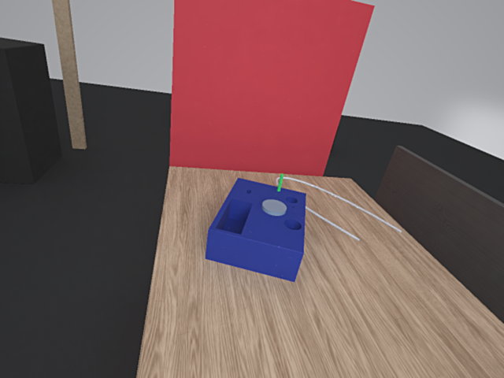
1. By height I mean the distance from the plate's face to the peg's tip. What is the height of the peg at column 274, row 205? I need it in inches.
0.3 in
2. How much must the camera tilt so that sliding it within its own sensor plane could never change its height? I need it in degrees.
62 deg
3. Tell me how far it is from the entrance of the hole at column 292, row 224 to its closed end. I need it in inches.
0.8 in
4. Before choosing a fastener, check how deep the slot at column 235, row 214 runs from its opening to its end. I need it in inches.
1.9 in
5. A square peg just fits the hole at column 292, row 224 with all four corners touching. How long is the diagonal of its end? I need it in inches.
1.3 in
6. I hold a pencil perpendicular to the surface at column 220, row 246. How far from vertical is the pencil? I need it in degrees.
90 deg
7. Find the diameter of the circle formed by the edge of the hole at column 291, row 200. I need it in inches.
1.1 in
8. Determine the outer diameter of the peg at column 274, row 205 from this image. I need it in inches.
1.9 in
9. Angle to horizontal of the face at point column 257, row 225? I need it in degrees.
0 deg
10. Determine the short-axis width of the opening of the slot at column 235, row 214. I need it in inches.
1.8 in
